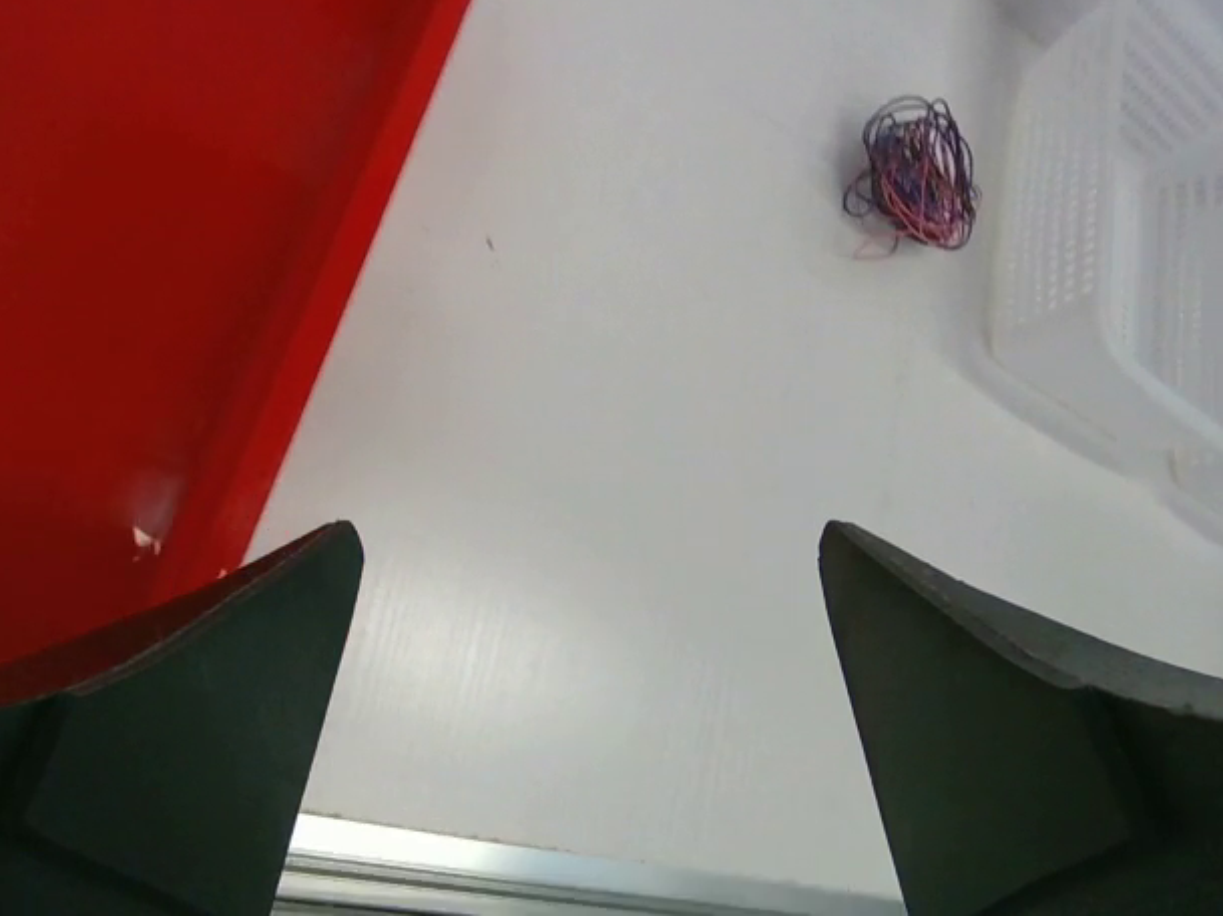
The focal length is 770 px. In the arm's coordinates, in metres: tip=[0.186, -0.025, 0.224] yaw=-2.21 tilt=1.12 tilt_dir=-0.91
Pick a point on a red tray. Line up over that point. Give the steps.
Red tray: at (181, 127)
Where the gripper would land: (329, 565)
Offset right in the image: about -0.072 m
Offset up in the image: about 0.187 m
Image right, in the arm's axes = (cos(yaw), sin(yaw)) = (cos(-2.21), sin(-2.21)) = (-0.597, -0.803)
Image up, in the arm's axes = (-sin(yaw), cos(yaw)) = (0.803, -0.597)
Move = offset right * image right + offset up * image up = -0.072 * (-0.597, -0.803) + 0.187 * (0.803, -0.597) = (0.193, -0.054) m
Target = tip + move = (0.186, -0.025) + (0.193, -0.054) = (0.379, -0.079) m
Length of the move = sqrt(0.193^2 + (-0.054)^2) = 0.200 m
Already lined up (within 0.02 m)? 0.200 >= 0.02, so no
